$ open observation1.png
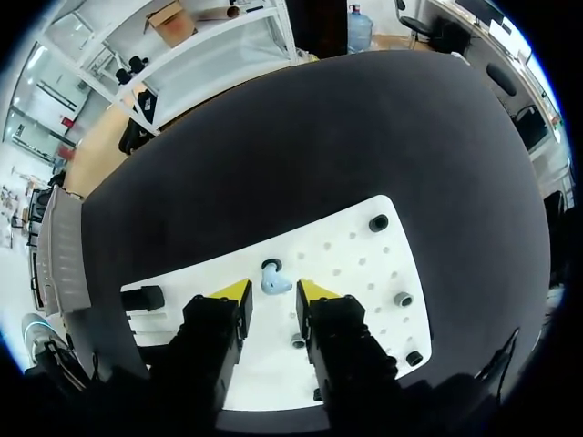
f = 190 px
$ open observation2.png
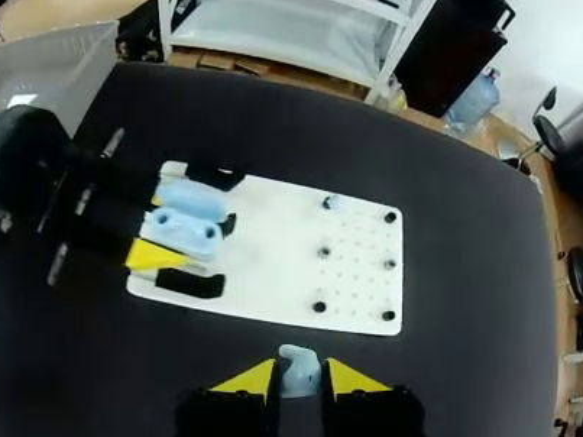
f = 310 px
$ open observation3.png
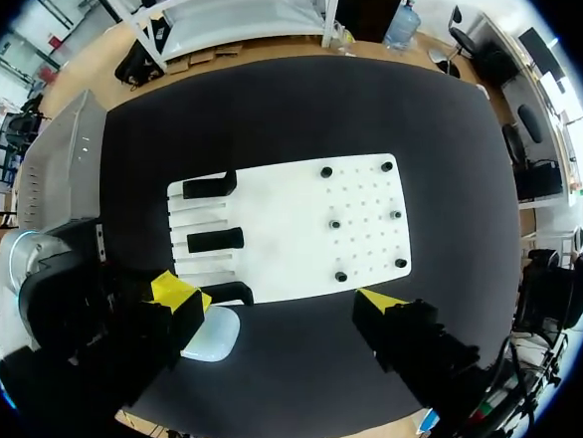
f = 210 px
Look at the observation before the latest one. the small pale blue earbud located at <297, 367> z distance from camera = 0.099 m
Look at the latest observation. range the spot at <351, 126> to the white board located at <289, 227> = 0.158 m
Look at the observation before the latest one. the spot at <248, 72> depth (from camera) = 1.482 m
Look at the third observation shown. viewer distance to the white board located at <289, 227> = 0.237 m
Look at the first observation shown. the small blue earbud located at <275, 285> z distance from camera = 0.102 m
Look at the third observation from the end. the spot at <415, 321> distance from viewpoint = 0.105 m
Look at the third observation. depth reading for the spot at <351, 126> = 0.253 m
